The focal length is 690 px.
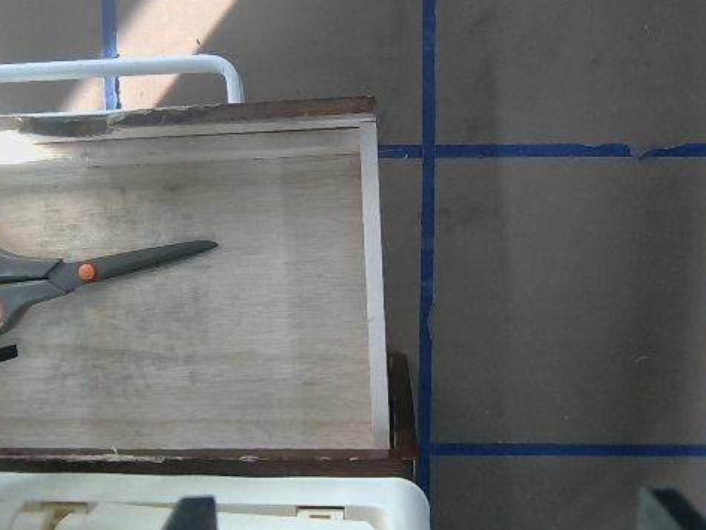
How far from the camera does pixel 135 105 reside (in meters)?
0.534

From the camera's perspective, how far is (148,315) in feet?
1.413

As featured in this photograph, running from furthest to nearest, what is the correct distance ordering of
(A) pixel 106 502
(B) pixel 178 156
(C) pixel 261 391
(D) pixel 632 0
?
(D) pixel 632 0
(C) pixel 261 391
(B) pixel 178 156
(A) pixel 106 502

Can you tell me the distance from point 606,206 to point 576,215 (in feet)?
0.077

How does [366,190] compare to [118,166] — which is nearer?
[366,190]

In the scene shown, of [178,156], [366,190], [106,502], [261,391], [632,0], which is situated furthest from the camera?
[632,0]

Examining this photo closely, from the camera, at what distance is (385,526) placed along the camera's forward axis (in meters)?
0.304

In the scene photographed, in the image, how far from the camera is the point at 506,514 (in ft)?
1.849

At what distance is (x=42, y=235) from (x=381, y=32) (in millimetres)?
277

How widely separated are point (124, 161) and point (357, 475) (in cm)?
23.5

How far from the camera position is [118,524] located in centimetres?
30.8

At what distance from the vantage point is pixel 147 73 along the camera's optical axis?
1.299 feet

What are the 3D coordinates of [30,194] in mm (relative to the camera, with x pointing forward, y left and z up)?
(432, 199, 43)

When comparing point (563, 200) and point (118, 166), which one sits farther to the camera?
point (563, 200)

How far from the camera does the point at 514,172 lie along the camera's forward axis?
1.725ft

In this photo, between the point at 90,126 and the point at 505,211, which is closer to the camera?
the point at 90,126

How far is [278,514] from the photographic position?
321 millimetres

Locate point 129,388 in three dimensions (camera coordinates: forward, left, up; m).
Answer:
(0.432, 0.138, -0.076)

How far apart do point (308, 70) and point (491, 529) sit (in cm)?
39.3

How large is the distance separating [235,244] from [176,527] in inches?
11.98

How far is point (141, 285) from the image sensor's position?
1.412 ft

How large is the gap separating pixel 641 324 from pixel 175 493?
37.6cm

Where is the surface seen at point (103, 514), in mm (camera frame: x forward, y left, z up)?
(315, 112, -112)
